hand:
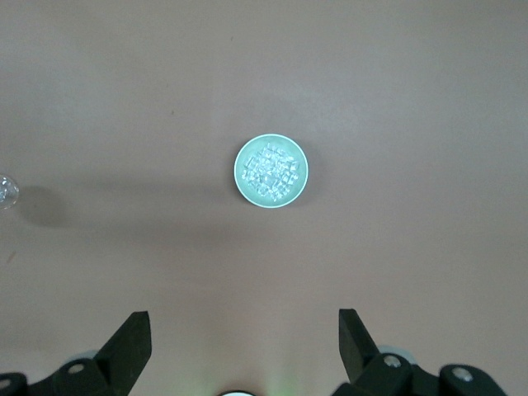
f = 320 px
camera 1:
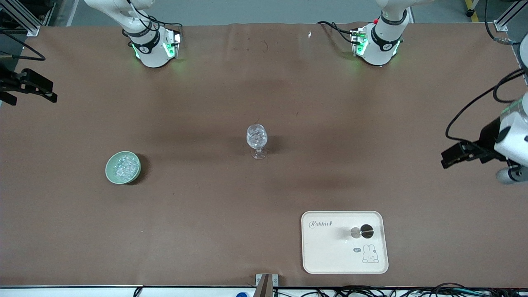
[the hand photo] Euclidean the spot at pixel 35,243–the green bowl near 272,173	0.515 m
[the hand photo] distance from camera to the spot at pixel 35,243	0.657 m
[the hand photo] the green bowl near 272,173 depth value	0.617 m
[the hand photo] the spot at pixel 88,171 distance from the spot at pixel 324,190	0.471 m
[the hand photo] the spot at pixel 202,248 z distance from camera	0.664 m
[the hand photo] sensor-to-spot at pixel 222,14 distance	0.584 m
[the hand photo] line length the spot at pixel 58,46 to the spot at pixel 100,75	0.092 m
